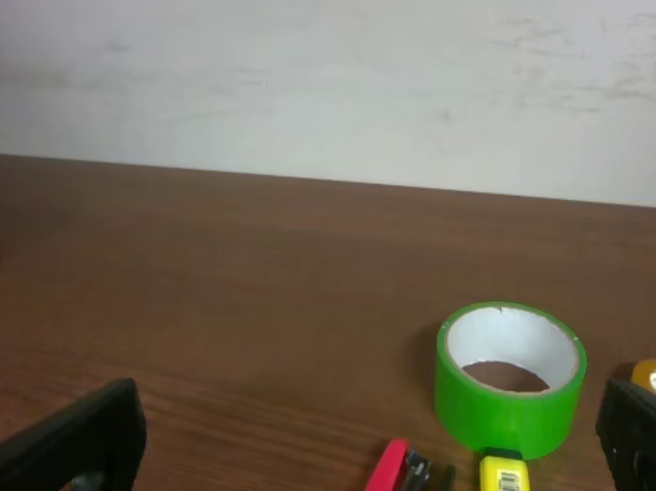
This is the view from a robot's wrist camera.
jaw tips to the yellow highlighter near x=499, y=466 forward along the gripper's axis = 11 cm
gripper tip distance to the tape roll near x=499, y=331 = 26 cm
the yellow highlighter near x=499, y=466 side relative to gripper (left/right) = right
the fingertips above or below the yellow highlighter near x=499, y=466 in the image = above
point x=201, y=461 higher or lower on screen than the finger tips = lower
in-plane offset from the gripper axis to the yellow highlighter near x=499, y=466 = 7 cm to the right, 15 cm down
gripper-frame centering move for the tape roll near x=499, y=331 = 9 cm to the right, 13 cm down
